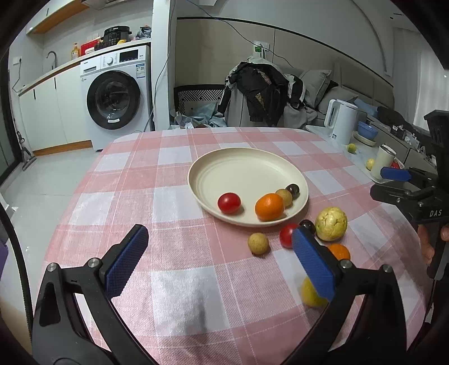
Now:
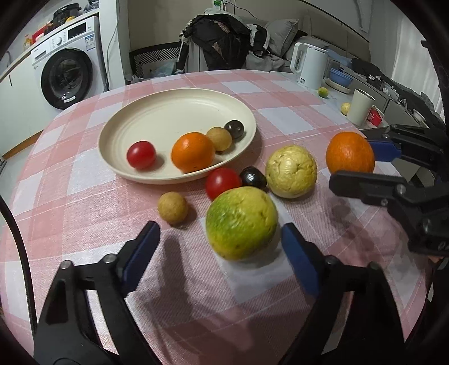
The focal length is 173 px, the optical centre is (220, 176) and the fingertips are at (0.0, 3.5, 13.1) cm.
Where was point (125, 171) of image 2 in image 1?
[217, 212]
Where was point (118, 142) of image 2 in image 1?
[199, 185]
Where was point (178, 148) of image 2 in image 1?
[263, 204]
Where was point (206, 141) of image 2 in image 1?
[281, 201]
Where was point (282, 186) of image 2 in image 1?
[326, 233]
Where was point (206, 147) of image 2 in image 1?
[281, 205]
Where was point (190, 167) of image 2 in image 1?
[269, 218]
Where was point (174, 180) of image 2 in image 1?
[256, 225]
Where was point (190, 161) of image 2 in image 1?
[270, 214]
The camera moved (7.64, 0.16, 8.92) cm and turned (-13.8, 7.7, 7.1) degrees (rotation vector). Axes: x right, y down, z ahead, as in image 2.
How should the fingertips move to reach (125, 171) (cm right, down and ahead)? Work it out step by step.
Match in image 1: (217, 212)
Lens distortion: too large to triangulate
Depth by eye ≈ 19.4 cm
Right of the camera ≈ -11.9 cm
Down from the camera ≈ -0.7 cm
Offset = (right, down, depth) − fingertips = (-11.9, -0.7, 19.4) − (0.0, 3.5, 13.1) = (-11.9, -4.2, 6.3) cm
Between the fingers? no
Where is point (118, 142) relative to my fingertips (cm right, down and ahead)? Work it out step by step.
Match in image 1: (199, 185)
Lens distortion: too large to triangulate
Depth by eye ≈ 23.5 cm
Right of the camera ≈ -16.2 cm
Down from the camera ≈ -5.4 cm
Offset = (right, down, depth) − fingertips = (-16.2, -5.4, 23.5) − (0.0, 3.5, 13.1) = (-16.2, -8.9, 10.4) cm
Between the fingers? no
